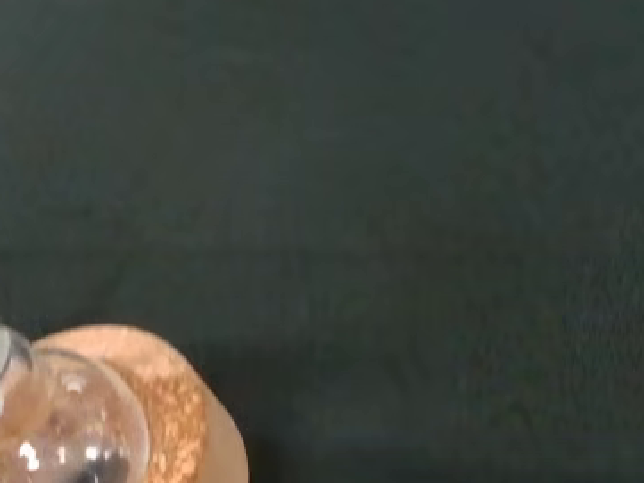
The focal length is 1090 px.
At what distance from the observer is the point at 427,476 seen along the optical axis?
26.3 cm

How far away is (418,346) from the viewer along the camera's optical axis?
0.947 ft

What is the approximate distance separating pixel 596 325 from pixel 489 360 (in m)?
0.028

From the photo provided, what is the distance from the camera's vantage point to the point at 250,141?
0.364 metres

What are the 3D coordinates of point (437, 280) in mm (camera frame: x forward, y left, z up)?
(301, -32, -11)

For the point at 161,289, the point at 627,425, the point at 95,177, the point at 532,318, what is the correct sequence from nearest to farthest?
the point at 627,425 → the point at 532,318 → the point at 161,289 → the point at 95,177

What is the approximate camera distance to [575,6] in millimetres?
355

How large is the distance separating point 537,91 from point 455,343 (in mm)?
93

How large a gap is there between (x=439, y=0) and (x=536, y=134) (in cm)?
7.8

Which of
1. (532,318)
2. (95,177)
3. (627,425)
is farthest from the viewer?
(95,177)

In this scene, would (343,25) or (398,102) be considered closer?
(398,102)

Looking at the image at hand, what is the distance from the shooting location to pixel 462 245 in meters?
0.306

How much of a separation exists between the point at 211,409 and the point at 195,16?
0.201m

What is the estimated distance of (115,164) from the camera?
378 mm

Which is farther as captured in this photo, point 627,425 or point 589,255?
point 589,255

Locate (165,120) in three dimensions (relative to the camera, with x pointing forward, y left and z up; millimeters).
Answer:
(386, 55, 43)

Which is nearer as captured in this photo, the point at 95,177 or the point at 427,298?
the point at 427,298

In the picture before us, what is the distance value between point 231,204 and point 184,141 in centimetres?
3.9

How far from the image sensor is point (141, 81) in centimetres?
40.4

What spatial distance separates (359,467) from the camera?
0.271 metres

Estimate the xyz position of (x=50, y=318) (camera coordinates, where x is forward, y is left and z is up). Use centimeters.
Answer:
(33.9, 8.4, -2.4)

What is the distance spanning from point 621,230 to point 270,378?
4.06 inches

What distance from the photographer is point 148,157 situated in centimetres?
37.5
